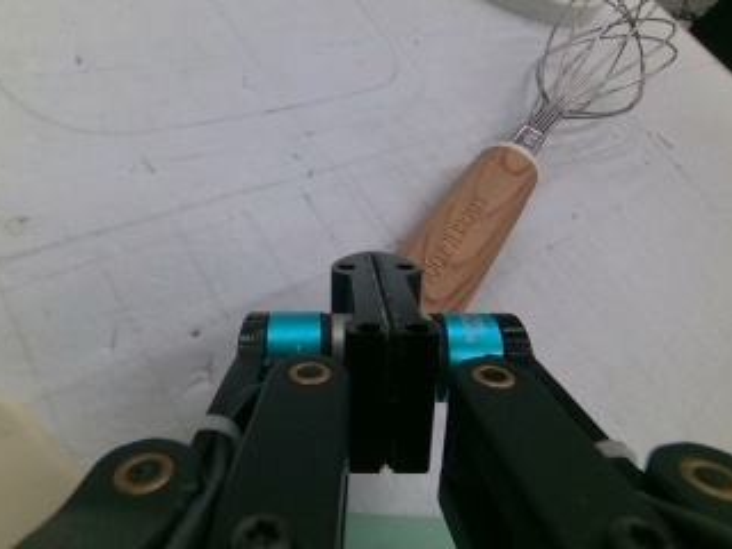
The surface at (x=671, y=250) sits 0.220 metres from the camera.
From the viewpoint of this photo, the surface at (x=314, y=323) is 0.084 metres away.
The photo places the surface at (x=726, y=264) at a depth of 0.236 metres.
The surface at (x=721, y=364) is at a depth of 0.194 metres.
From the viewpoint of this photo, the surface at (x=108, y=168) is 0.117 metres away.
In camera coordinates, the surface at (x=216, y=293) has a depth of 0.114 metres.
